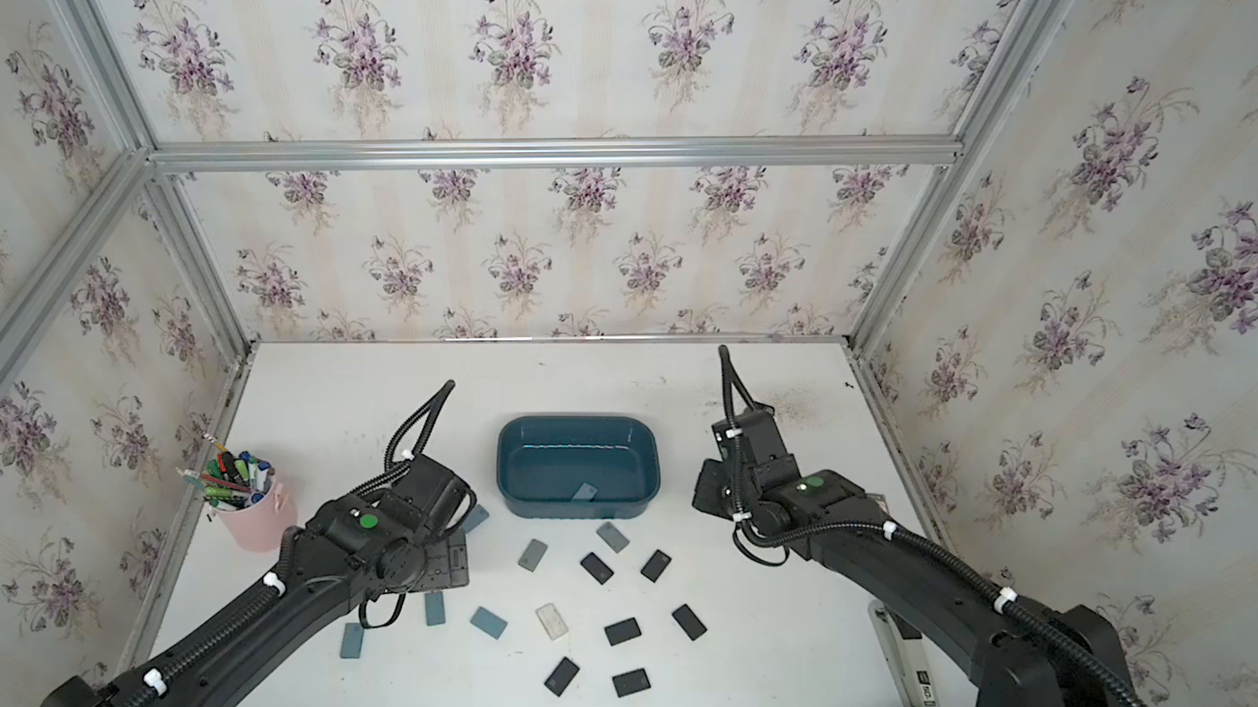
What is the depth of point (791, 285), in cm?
118.1
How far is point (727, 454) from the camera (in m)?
0.692
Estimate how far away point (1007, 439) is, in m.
0.917
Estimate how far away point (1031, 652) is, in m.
0.426
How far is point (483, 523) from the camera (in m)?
0.977
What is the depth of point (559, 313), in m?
1.226
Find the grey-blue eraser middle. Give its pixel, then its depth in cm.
(490, 624), 88.1 cm
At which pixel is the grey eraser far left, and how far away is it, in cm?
(353, 634), 86.6 cm
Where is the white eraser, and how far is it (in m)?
(548, 615), 0.885 m
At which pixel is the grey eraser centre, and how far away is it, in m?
(533, 552), 0.948 m
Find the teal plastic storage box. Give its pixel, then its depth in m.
(542, 461), 1.034 m
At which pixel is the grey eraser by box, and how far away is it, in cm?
(611, 537), 96.4 cm
